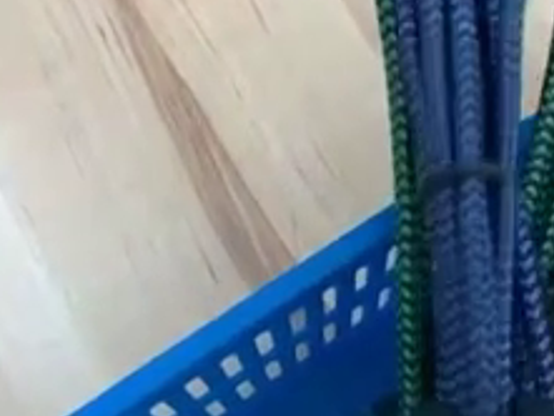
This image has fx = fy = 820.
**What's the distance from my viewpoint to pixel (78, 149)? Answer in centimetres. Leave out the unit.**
19.7

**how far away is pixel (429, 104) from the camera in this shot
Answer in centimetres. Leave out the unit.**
10.6

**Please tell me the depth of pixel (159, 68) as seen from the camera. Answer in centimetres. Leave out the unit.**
20.2

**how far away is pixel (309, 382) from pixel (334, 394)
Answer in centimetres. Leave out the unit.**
0.7

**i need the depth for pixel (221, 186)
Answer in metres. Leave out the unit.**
0.194

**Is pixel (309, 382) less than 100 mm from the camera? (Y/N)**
N

